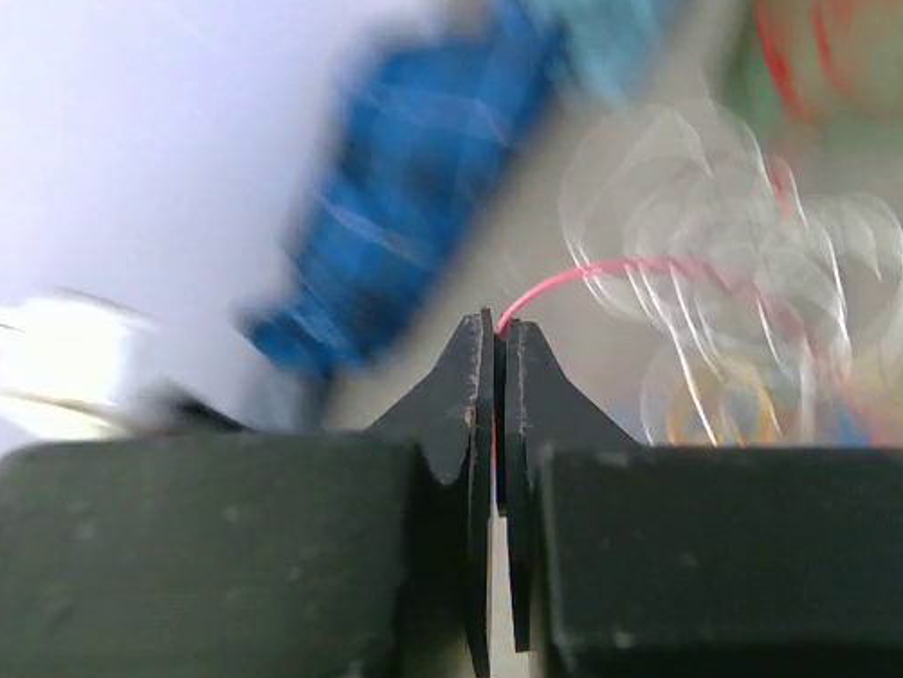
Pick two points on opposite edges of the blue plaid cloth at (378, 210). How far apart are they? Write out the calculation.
True span ≈ 38.8 cm
Endpoints: (279, 364), (515, 0)
Apparent span = √((515 − 279)² + (364 − 0)²) = 434 px
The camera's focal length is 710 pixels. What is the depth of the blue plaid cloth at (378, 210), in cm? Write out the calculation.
Distance = focal length × true span / apparent span = 710 × 38.8 / 434 = 63.5 cm
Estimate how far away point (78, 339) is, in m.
0.276
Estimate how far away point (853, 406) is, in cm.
40.4
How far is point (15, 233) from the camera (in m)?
0.587
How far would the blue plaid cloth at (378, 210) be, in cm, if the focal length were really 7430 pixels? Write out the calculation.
Distance = focal length × true span / apparent span = 7430 × 38.8 / 434 = 664.2 cm
